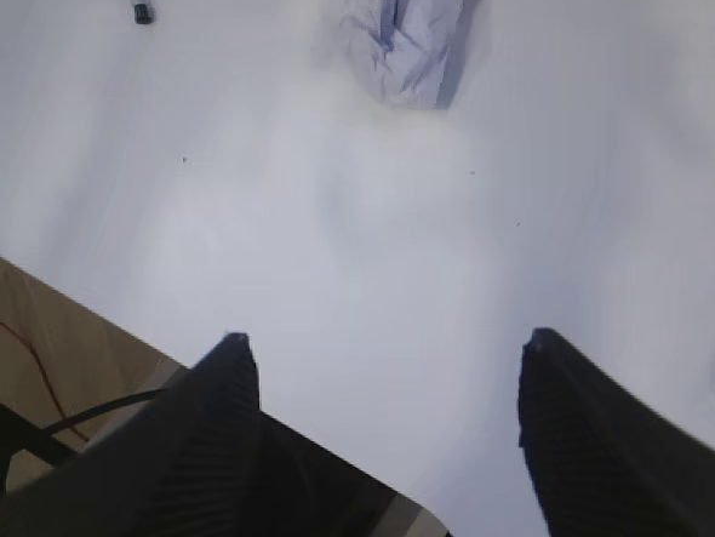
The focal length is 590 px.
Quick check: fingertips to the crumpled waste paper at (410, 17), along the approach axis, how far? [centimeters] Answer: About 17.4 centimeters
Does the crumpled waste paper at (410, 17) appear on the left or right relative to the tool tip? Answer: Right
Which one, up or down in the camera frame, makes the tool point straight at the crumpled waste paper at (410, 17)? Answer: Up
